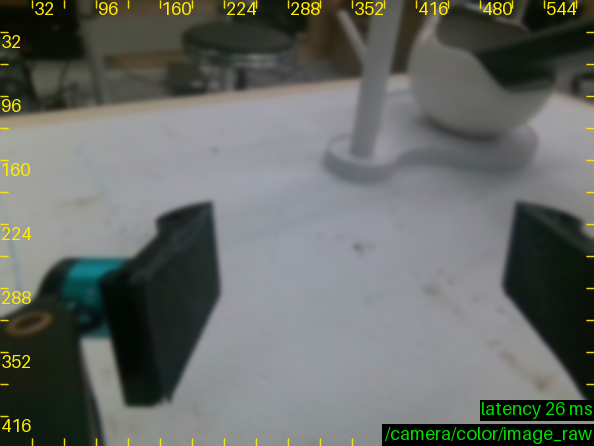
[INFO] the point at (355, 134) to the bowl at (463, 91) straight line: 10.5 cm.
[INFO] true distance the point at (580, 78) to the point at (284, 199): 373.8 cm.
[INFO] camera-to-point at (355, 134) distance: 31.7 cm.
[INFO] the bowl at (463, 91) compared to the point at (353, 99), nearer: The bowl at (463, 91).
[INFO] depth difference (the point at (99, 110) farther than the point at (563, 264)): 30.1 cm.
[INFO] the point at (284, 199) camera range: 28.7 cm.
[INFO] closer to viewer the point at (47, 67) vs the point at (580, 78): The point at (47, 67).
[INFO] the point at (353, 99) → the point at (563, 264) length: 41.5 cm.
